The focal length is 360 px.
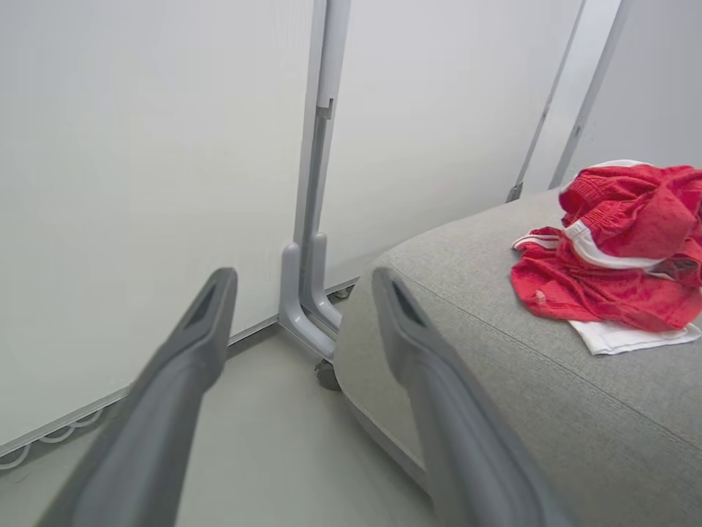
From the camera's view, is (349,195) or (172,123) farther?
(349,195)

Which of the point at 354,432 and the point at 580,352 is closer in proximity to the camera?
the point at 580,352

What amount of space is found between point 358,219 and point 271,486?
0.540 m

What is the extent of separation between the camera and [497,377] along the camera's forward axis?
378 mm

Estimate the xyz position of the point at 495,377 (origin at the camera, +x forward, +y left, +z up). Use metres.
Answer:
(0.379, -0.143, -0.114)

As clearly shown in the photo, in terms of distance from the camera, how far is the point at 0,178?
0.319m

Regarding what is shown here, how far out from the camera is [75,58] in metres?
0.325

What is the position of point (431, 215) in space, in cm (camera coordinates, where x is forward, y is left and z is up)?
(107.3, -23.1, 14.1)

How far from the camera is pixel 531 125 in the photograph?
4.214 feet

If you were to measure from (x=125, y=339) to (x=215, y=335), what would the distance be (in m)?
0.529

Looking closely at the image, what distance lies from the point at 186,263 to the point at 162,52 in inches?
11.32

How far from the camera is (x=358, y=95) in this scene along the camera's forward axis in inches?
25.83

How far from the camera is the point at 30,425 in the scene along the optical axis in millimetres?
447

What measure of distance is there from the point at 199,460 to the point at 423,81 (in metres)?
0.827

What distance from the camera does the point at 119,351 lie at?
50.4 centimetres

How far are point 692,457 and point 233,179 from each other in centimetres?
57.5

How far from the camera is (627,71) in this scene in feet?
3.685

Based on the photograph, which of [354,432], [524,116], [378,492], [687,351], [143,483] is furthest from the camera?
[524,116]

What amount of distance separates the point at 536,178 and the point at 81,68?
1.448 m

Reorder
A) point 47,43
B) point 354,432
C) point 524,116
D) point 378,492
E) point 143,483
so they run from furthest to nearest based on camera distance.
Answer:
point 524,116 → point 354,432 → point 378,492 → point 47,43 → point 143,483

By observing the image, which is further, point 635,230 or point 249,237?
point 249,237

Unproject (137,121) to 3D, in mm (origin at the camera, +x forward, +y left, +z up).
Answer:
(395, 253, 168)

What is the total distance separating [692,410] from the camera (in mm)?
310
